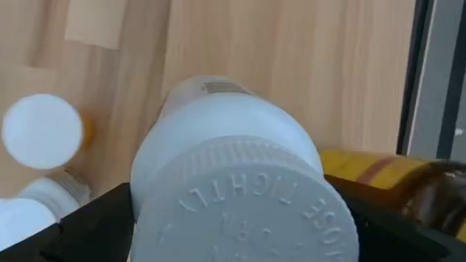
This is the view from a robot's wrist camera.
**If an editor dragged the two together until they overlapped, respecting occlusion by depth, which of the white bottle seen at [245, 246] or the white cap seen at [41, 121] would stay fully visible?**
the white bottle

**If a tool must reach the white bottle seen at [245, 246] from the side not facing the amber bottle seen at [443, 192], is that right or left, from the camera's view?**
left

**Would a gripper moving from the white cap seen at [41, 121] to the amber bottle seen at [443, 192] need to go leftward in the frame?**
no

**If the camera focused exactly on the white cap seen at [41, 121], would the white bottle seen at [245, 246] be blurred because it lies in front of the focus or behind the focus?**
in front of the focus

